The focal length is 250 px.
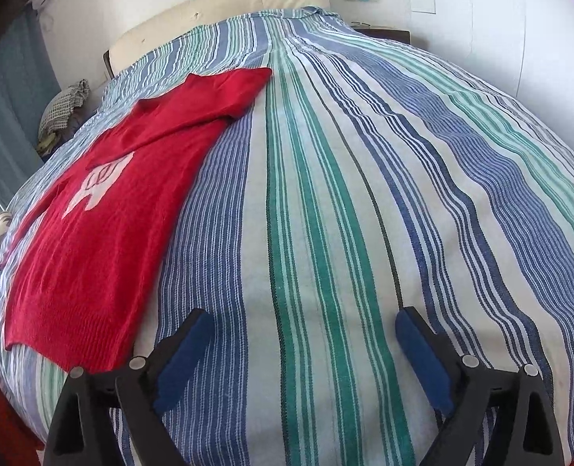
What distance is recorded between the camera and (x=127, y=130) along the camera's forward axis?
1.045 feet

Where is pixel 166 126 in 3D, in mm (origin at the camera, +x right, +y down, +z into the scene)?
(-154, -136, 264)

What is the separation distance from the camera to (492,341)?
0.066 metres

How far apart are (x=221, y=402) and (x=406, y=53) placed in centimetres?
49.8

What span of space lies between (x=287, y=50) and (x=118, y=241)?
62.9 centimetres

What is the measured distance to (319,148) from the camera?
0.171m

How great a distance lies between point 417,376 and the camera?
0.226ft

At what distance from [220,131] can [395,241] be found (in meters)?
0.200

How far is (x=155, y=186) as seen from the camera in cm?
17.8

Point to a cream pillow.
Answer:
(219, 14)

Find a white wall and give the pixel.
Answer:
[537,30]

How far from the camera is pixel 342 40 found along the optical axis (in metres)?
0.499

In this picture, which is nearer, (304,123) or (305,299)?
(305,299)

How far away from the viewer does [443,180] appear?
0.410 feet

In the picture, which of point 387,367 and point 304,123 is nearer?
point 387,367

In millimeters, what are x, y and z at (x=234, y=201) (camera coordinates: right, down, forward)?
(-34, -20, 154)

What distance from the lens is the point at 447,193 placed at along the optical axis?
118mm

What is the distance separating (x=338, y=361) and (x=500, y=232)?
10.7cm

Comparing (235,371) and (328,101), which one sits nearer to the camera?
(235,371)
